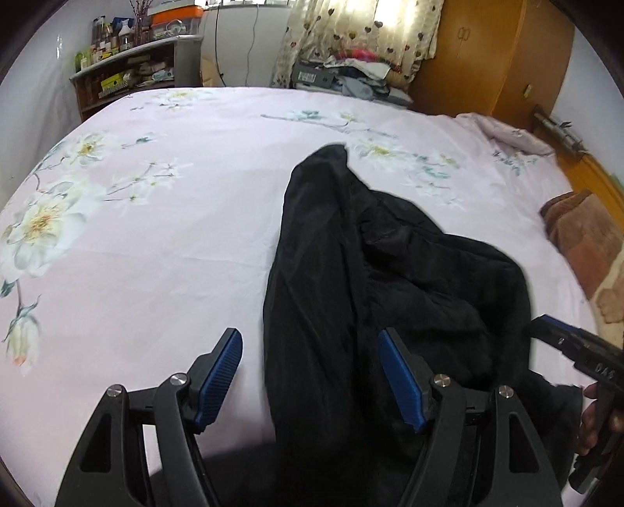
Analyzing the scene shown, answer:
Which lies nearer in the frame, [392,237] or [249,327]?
[249,327]

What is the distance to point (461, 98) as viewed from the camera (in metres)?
0.849

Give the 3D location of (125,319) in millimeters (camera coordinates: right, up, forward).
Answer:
(-154, -44, 157)

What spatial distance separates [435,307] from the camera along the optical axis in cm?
16.9

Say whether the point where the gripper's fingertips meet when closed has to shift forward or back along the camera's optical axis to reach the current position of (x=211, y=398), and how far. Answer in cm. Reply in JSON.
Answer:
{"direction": "back", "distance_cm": 6.0}

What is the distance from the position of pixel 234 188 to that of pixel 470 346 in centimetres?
29.3

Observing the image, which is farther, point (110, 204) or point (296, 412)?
point (110, 204)

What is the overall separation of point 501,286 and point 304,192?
0.195m

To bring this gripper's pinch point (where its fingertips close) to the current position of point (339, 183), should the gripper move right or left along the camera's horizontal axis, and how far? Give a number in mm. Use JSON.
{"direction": "right", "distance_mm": 21}

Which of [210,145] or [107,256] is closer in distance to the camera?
[107,256]

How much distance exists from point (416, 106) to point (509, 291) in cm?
162.6

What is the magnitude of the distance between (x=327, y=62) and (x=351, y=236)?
143.6 cm

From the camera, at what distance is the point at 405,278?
0.660 feet

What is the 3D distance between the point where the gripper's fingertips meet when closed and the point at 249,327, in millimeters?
70

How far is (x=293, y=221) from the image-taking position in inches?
5.62

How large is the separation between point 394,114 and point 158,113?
0.694m

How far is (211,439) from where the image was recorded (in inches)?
4.87

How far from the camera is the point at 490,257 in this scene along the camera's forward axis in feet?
0.612

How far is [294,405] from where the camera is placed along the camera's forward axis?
104 millimetres

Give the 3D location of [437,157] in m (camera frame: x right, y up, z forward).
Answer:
(0.312, 0.265, 0.473)

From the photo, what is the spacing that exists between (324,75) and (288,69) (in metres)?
0.222

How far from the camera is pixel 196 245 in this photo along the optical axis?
21.3cm

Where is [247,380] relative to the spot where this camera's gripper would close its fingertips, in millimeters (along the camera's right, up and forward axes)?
(-44, -47, 28)

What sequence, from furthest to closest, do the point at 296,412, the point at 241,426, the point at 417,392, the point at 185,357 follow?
the point at 185,357, the point at 241,426, the point at 296,412, the point at 417,392

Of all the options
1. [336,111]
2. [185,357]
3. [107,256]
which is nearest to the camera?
[185,357]

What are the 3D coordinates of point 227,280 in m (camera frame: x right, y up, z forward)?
(-0.070, -0.011, 0.201)

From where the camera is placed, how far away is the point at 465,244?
21.1 cm
